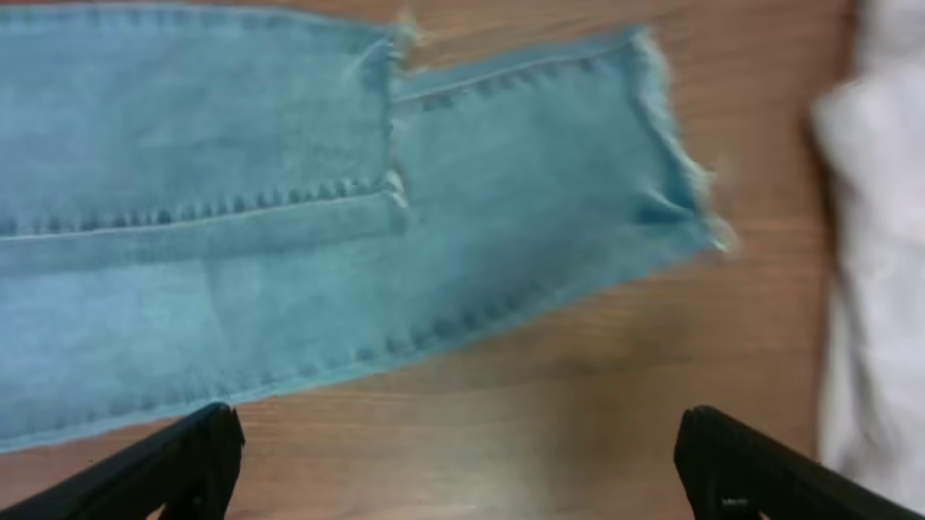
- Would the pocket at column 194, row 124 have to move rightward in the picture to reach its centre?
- yes
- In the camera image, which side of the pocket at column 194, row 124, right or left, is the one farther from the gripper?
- left
